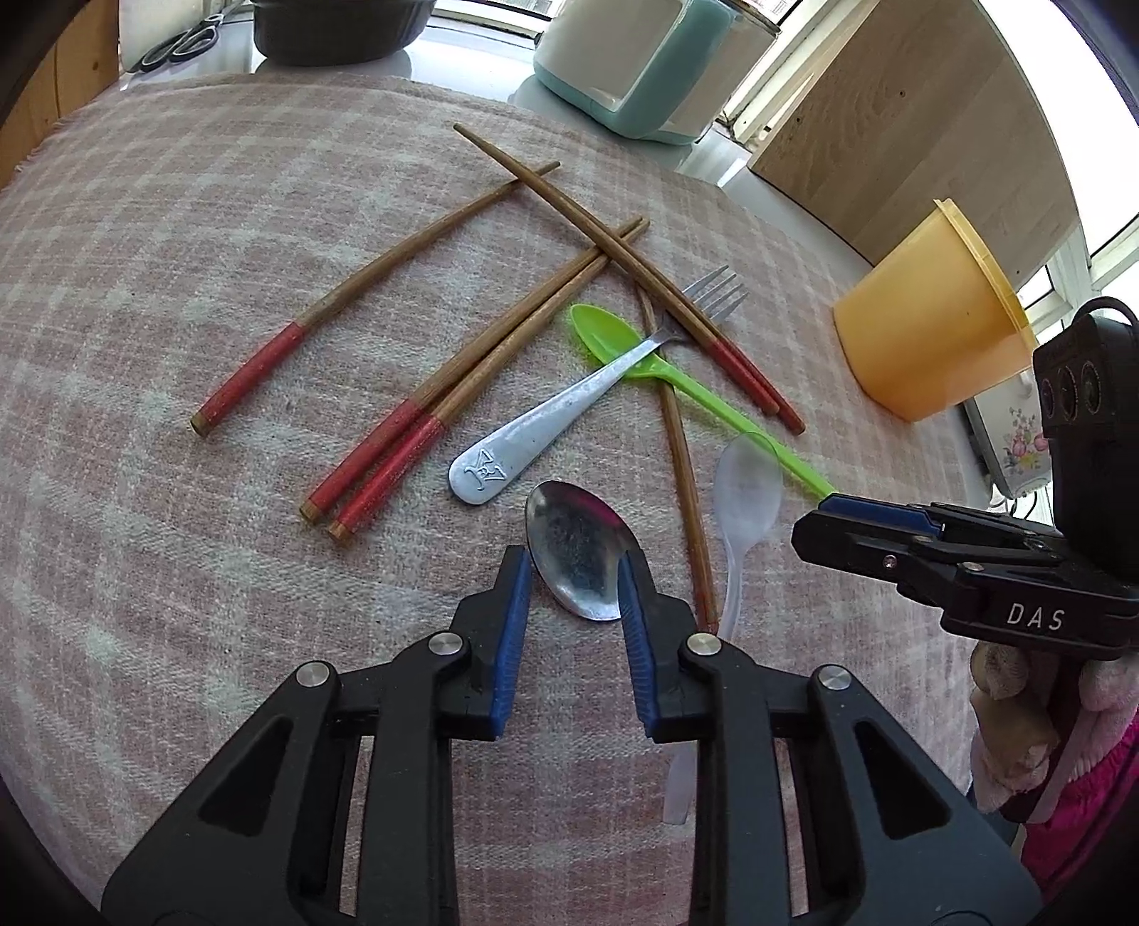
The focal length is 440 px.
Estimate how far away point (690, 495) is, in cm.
16.0
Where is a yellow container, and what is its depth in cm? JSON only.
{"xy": [935, 326], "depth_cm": 20.1}
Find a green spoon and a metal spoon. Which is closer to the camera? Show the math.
Green spoon: pixel (603, 333), depth: about 17.0 cm
Metal spoon: pixel (579, 541), depth: about 13.3 cm
Compare the depths: 13.3 < 17.0
Answer: metal spoon
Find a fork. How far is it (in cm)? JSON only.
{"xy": [496, 461], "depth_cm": 13.5}
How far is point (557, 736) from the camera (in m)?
0.112
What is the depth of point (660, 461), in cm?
16.5
